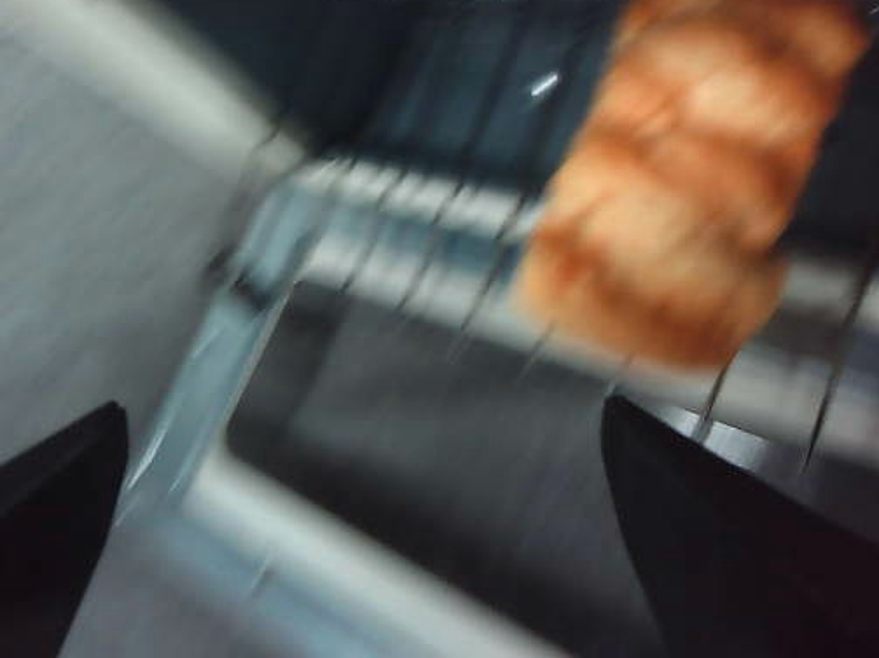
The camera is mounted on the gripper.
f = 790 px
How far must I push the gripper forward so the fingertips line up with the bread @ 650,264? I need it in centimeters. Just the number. 5.0
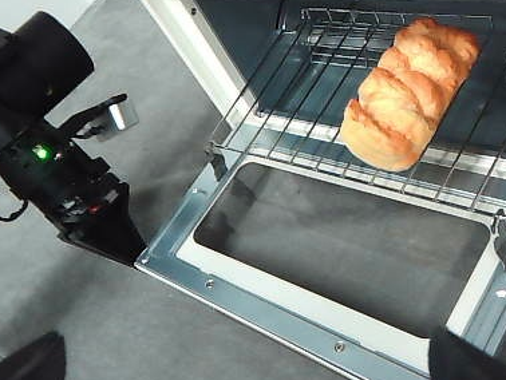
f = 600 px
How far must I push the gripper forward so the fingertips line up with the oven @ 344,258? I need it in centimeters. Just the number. 32.1
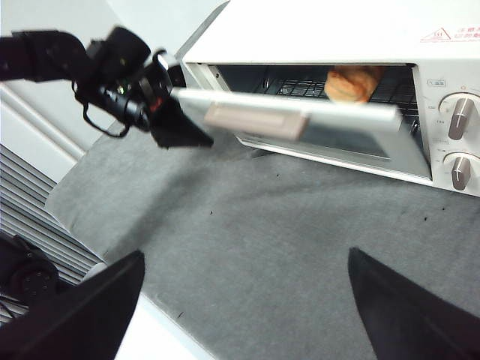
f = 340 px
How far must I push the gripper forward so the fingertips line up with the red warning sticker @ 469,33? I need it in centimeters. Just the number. 16.4
